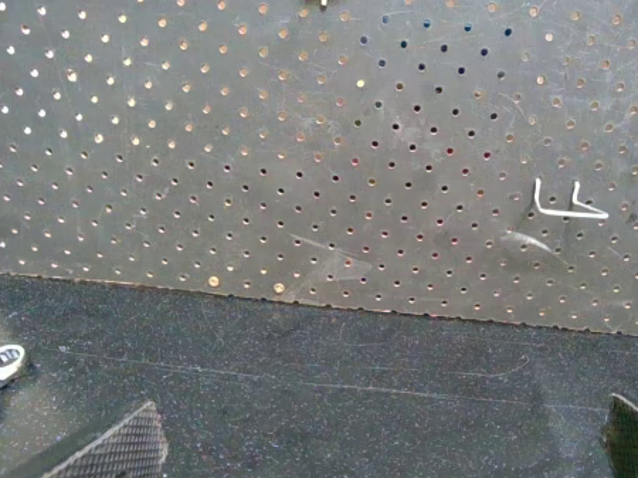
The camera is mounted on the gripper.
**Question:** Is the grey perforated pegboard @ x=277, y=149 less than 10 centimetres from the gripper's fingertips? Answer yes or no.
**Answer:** No

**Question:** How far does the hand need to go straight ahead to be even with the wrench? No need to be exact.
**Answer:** Roughly 15 centimetres

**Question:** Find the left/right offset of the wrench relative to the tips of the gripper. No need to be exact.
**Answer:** Left: 25 centimetres

